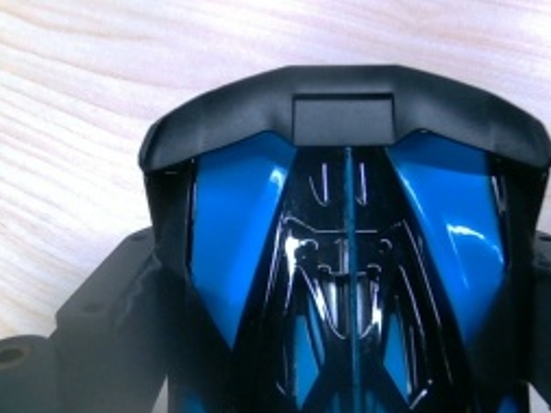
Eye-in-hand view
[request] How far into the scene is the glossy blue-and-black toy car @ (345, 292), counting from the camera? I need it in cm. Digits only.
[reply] 7.7
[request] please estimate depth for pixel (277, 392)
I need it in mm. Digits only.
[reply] 77
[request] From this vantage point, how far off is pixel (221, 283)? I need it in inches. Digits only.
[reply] 3.1
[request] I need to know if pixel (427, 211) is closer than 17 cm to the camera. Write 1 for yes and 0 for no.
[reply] 1
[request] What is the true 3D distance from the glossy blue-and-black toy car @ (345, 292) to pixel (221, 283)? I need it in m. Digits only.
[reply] 0.020
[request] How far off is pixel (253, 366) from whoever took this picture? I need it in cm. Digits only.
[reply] 7.7
